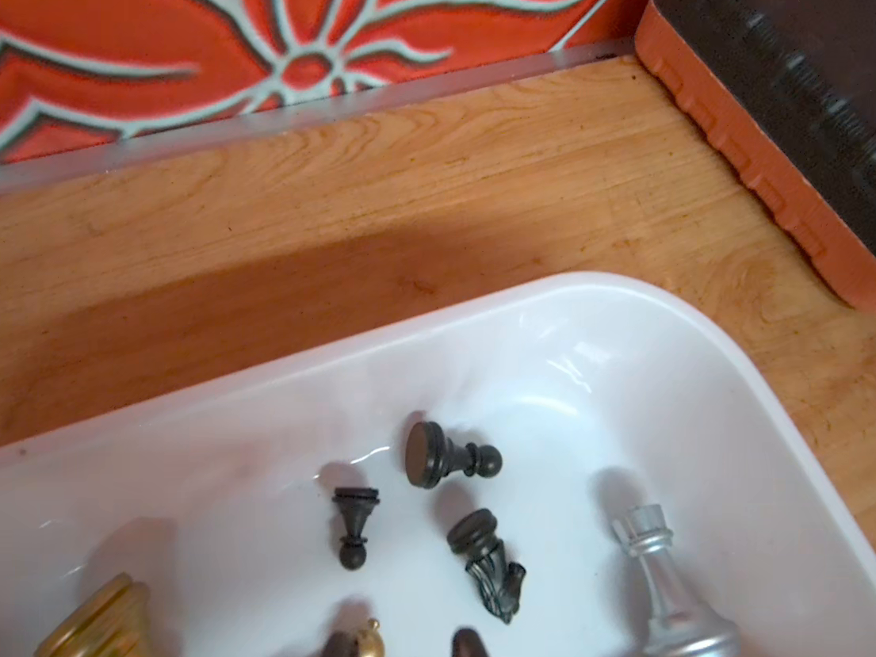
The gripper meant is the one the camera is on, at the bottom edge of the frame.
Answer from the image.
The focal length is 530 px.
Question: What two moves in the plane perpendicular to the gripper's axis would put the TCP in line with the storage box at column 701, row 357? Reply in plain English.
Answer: Needs 8.9 cm right and 1.6 cm up to point at the storage box at column 701, row 357.

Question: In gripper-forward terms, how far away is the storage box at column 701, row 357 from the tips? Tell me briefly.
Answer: Close to 7.9 cm.

